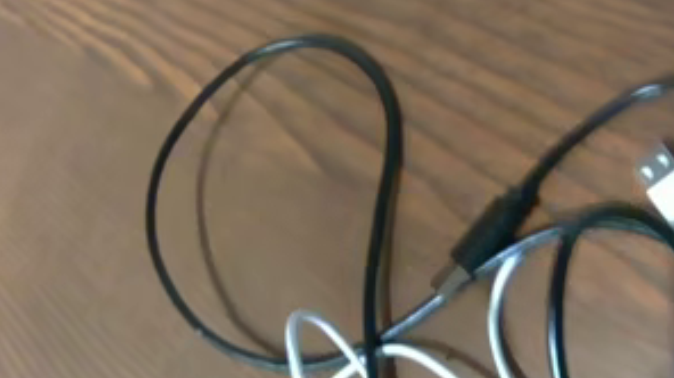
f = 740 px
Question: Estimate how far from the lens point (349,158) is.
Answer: 0.308 m.

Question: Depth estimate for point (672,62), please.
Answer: 0.232 m.

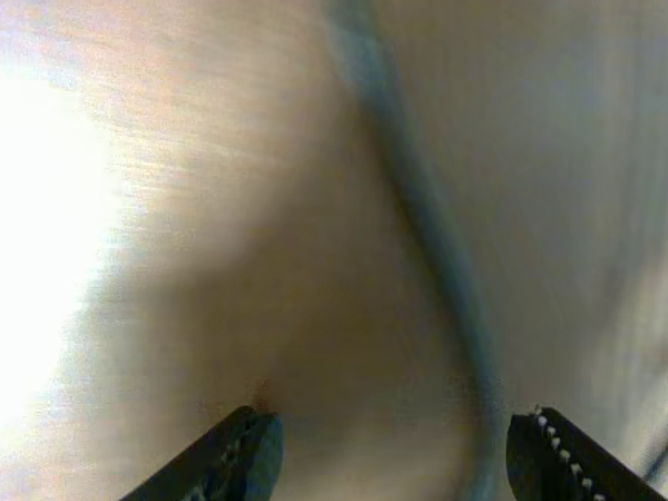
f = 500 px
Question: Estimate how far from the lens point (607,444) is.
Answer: 0.144 m.

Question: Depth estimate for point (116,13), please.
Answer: 0.077 m.

